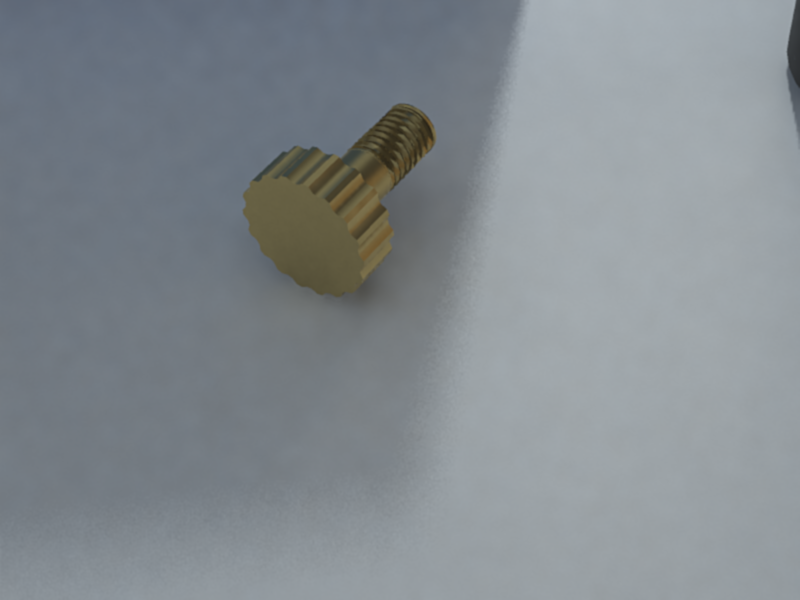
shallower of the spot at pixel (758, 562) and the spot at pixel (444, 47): The spot at pixel (758, 562).
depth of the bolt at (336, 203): 15 inches.
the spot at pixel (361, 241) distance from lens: 15 inches.
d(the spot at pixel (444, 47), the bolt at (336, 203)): 5 inches.
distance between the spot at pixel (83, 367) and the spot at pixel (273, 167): 3 inches.
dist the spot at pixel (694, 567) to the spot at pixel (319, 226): 5 inches.
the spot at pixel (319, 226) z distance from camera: 16 inches.
